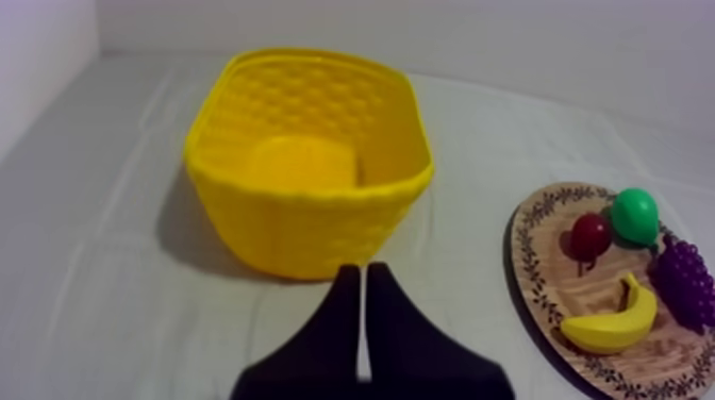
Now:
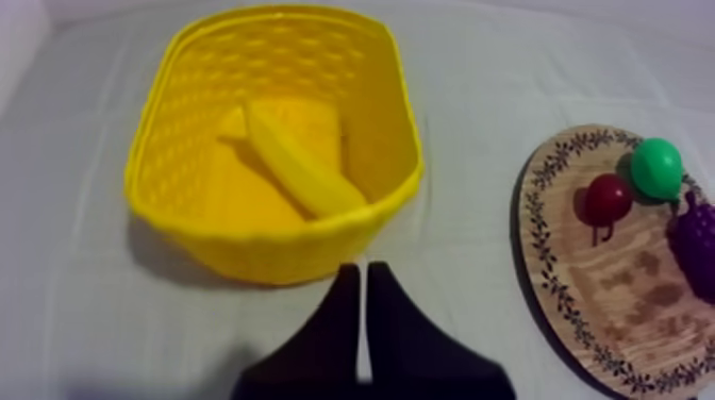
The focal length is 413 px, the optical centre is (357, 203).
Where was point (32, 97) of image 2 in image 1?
[73, 106]
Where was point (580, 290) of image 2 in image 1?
[568, 309]
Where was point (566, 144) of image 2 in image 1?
[552, 194]
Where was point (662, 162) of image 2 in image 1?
[639, 207]
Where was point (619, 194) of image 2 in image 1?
[600, 228]
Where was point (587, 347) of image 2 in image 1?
[578, 355]
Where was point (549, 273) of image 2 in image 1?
[539, 292]
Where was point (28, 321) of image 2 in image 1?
[40, 284]
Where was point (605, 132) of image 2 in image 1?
[588, 188]
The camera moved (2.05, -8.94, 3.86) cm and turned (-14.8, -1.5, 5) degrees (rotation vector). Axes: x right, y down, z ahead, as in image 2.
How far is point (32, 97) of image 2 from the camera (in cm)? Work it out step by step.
In image 1: (73, 106)
Lens distortion: too large to triangulate
Depth by eye ≈ 44.1 cm
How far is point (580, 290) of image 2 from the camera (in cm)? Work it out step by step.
In image 1: (568, 309)
Lens distortion: too large to triangulate
Depth by eye ≈ 33.4 cm
